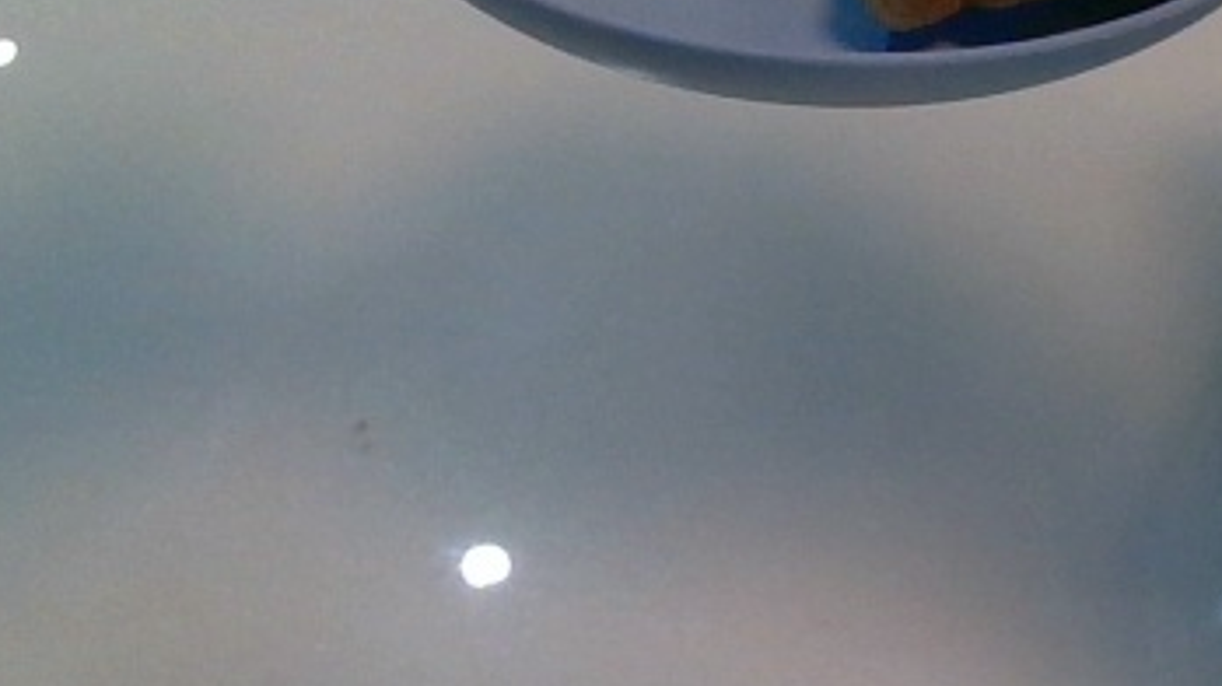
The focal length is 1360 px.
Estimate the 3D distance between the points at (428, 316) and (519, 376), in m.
0.07
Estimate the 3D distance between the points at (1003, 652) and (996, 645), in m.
0.004
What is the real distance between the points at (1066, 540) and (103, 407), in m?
0.39
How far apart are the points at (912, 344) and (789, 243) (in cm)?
6.6
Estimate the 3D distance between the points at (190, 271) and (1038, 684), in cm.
40.7
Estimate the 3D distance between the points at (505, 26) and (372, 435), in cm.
32.4
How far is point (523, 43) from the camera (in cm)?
22.3
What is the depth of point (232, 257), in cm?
60.1
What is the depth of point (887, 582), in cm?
48.7
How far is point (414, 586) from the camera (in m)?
0.47
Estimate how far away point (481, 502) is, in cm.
49.4
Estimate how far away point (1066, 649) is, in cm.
47.8
